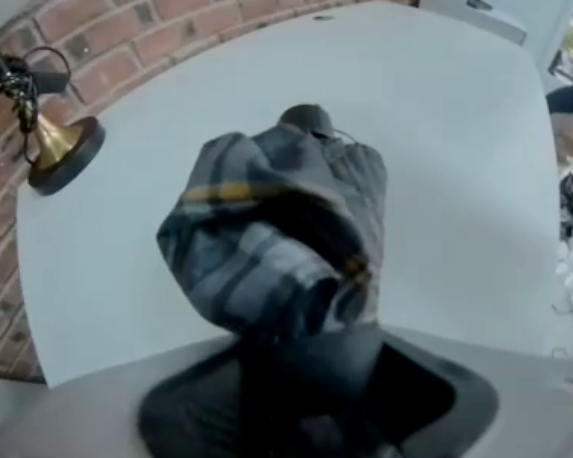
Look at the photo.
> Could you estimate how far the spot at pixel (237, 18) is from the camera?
383mm or so.
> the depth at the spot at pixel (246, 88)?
It's roughly 287mm from the lens.
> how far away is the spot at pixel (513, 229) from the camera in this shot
Estimated at 156mm.
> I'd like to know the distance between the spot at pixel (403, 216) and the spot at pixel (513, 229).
That's roughly 115mm.
